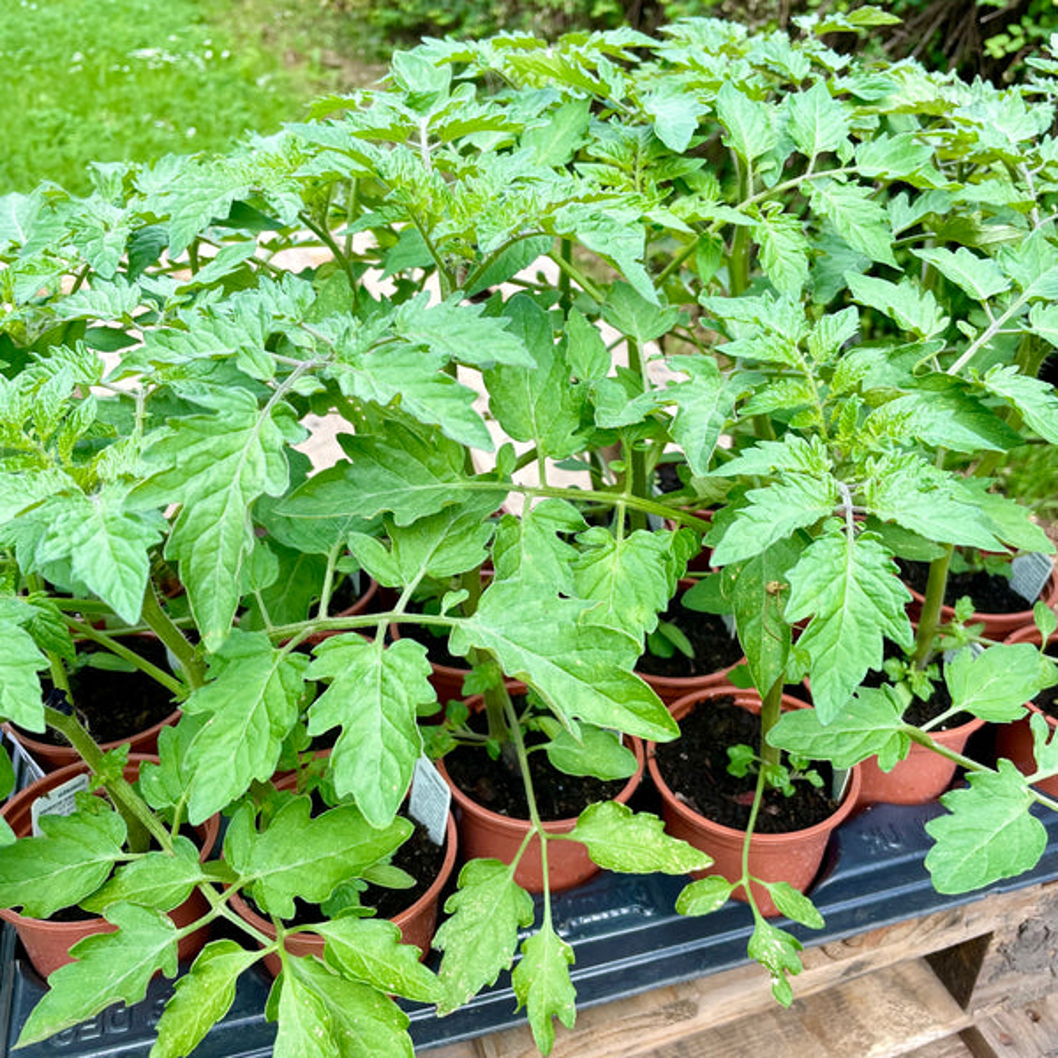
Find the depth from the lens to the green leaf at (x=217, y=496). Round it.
The depth is 55 centimeters.
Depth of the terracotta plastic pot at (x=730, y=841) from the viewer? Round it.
Approximately 73 centimeters.
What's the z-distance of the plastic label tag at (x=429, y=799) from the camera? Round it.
73 centimeters or so.
